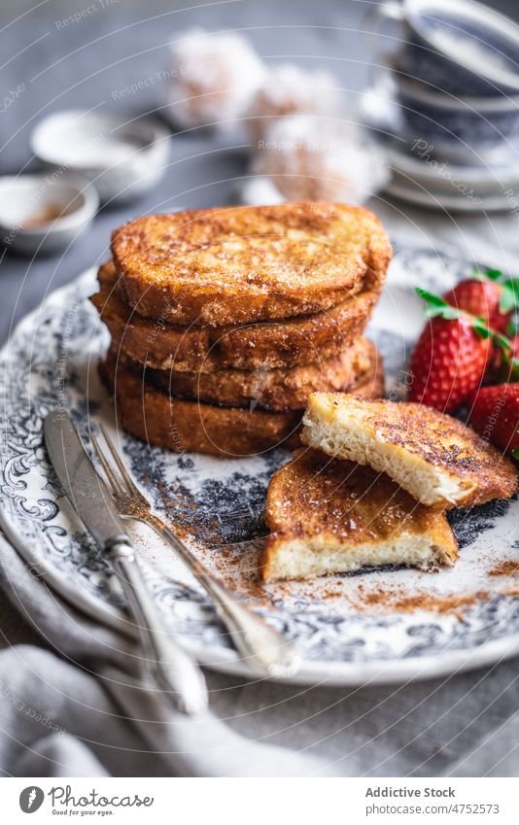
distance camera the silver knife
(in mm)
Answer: 457
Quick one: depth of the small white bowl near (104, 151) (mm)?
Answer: 770
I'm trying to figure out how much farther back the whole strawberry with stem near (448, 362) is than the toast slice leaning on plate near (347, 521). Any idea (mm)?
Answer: 80
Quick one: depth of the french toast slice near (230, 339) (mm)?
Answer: 516
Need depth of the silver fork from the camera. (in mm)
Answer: 451
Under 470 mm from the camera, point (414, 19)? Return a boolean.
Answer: false
